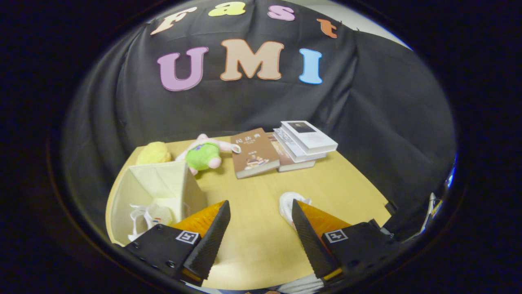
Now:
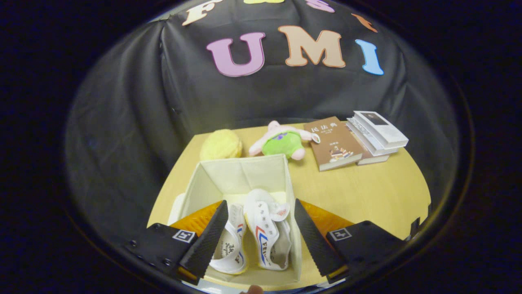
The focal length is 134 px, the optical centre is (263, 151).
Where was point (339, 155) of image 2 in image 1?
[254, 163]
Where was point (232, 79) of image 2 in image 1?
[173, 93]
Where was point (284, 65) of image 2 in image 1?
[219, 79]
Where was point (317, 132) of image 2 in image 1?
[240, 143]
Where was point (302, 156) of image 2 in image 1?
[217, 165]
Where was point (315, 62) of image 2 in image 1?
[250, 75]
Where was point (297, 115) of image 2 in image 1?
[228, 128]
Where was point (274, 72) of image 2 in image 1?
[211, 86]
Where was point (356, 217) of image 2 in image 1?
[276, 221]
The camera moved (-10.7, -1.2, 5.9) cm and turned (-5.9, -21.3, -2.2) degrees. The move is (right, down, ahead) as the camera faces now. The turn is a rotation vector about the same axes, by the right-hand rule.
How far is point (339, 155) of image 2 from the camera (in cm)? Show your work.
Same point in image 1: (254, 163)
Lens distortion: too large to triangulate
Depth ≈ 38.8 cm
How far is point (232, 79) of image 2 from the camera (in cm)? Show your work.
Same point in image 1: (173, 93)
Lens distortion: too large to triangulate
Depth ≈ 63.5 cm
